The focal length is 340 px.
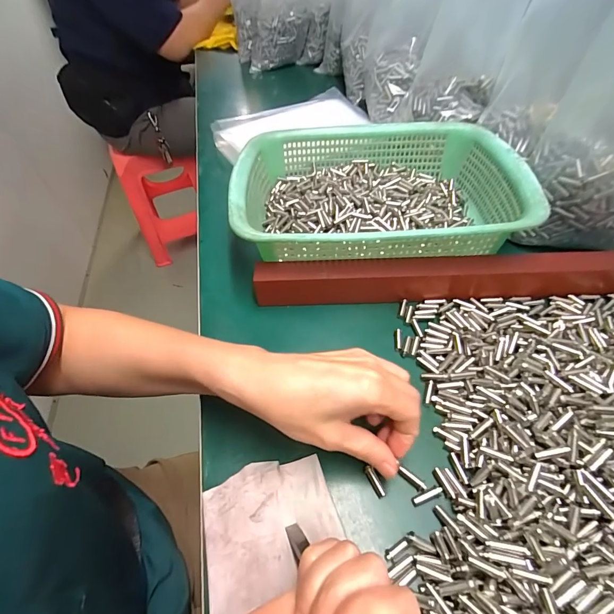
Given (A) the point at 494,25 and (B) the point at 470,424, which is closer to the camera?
(B) the point at 470,424

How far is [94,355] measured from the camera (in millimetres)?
260

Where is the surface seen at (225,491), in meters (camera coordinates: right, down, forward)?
(-0.056, 0.127, 0.238)

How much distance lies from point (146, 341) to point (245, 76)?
2.601 ft

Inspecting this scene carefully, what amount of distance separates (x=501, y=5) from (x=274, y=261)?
391 mm

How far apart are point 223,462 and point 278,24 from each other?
848mm

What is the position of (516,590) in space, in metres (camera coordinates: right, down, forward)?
(0.113, 0.153, 0.186)

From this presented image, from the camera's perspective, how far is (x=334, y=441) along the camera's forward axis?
8.30 inches

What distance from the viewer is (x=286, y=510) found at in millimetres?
231

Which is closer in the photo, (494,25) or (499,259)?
(499,259)

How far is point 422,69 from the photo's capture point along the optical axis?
0.463 m

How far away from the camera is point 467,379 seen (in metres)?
0.274

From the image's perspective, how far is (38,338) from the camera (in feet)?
0.812

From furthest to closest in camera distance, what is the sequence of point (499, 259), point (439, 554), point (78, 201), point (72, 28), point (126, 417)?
point (78, 201) → point (72, 28) → point (126, 417) → point (499, 259) → point (439, 554)

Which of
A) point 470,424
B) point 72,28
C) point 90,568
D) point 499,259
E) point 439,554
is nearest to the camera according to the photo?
point 90,568

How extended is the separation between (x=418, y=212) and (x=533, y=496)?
11.18 inches

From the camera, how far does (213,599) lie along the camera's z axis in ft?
0.651

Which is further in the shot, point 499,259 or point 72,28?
point 72,28

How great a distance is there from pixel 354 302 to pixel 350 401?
0.159 meters

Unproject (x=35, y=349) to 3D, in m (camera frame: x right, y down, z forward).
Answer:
(-0.194, 0.031, 0.247)

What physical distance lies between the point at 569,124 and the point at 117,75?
1.080 m

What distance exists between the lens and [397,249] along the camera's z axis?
1.068ft

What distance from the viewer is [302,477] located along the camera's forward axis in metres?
0.243
